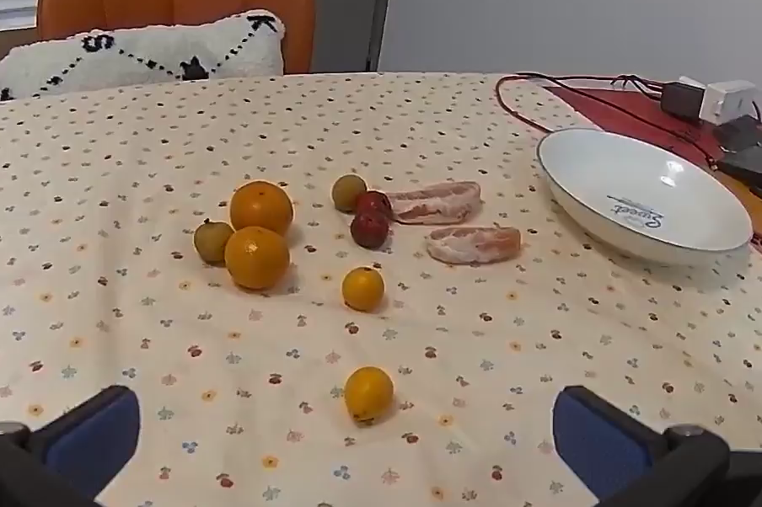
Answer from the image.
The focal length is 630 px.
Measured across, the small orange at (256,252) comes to 38 mm.
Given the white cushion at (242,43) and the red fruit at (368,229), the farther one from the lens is the white cushion.
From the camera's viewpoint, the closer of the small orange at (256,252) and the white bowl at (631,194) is the small orange.
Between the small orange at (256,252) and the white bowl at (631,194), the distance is 369 mm.
